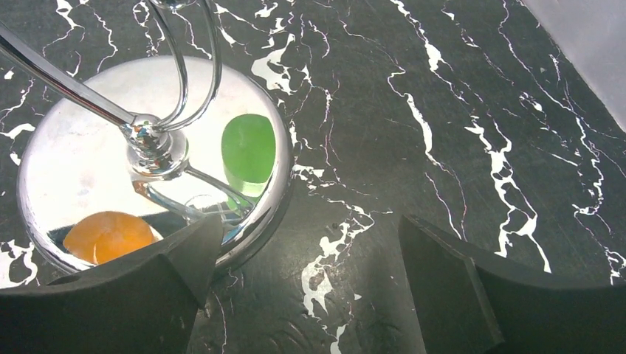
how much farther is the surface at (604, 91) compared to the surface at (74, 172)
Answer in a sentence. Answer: Behind the surface at (74, 172), at a greater camera distance, sits the surface at (604, 91), by 7.4 cm.
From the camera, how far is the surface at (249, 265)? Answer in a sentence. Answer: Looking through the camera, the surface at (249, 265) is about 17.2 cm away.
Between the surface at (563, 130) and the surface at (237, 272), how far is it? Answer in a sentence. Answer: Measured point to point, the surface at (237, 272) and the surface at (563, 130) are 24.2 cm apart.
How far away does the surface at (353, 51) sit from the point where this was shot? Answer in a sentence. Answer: The surface at (353, 51) is at a depth of 24.3 cm.
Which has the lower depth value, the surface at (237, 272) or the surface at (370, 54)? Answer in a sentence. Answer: Between the surface at (237, 272) and the surface at (370, 54), the one more in the foreground is the surface at (237, 272).
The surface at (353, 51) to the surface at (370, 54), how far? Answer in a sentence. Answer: The actual distance between the surface at (353, 51) and the surface at (370, 54) is close to 1.4 cm.
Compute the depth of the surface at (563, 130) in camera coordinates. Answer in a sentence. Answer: Looking through the camera, the surface at (563, 130) is about 22.6 cm away.
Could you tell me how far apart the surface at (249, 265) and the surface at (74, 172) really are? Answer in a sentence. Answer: In the real scene, the surface at (249, 265) and the surface at (74, 172) are separated by 10.3 cm, point to point.
